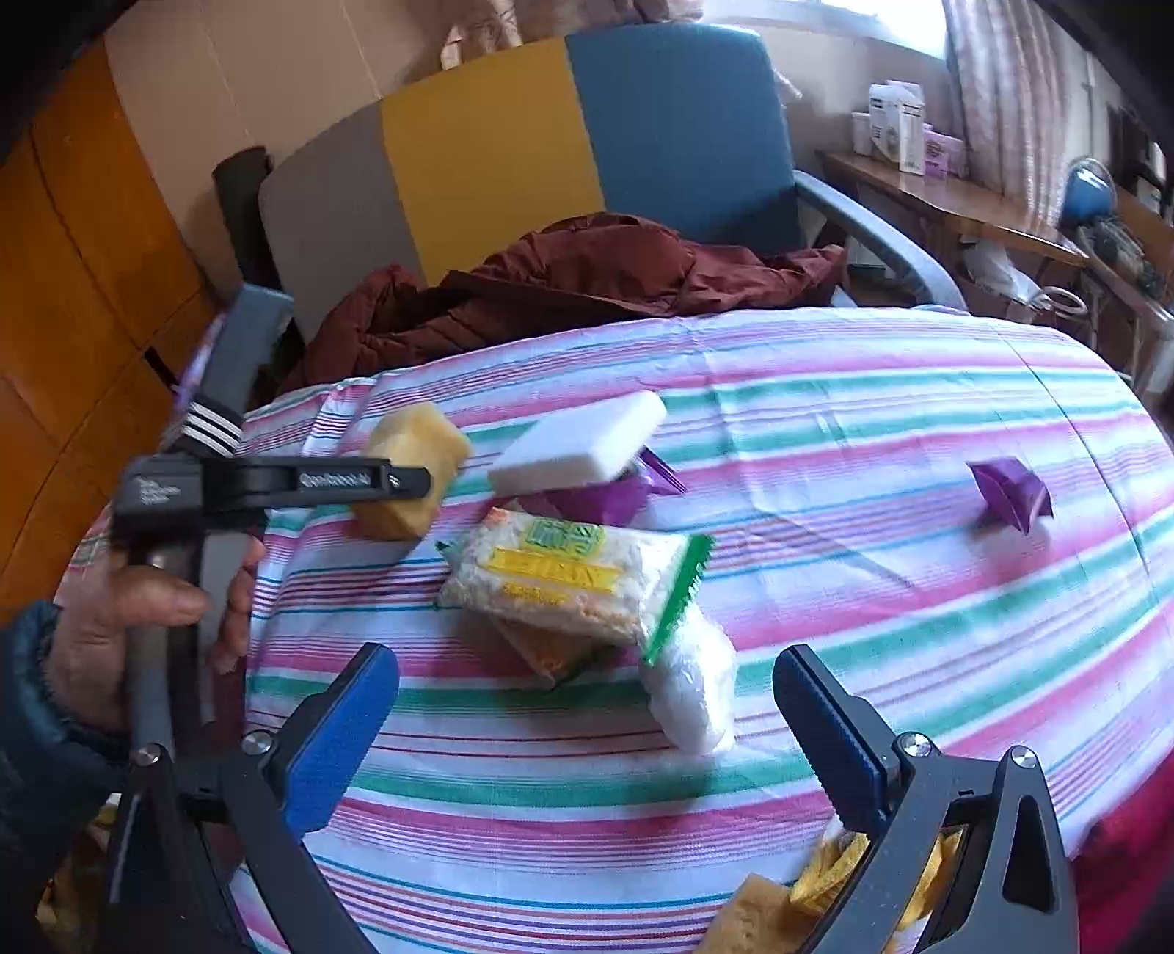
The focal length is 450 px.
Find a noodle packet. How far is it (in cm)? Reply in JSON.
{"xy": [613, 584], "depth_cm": 17.0}
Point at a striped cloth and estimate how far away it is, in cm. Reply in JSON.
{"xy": [503, 816], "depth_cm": 16.0}
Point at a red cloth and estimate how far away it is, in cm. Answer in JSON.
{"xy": [593, 269], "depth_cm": 41.7}
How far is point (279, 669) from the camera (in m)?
0.221
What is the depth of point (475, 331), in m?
0.447
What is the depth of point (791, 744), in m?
0.157
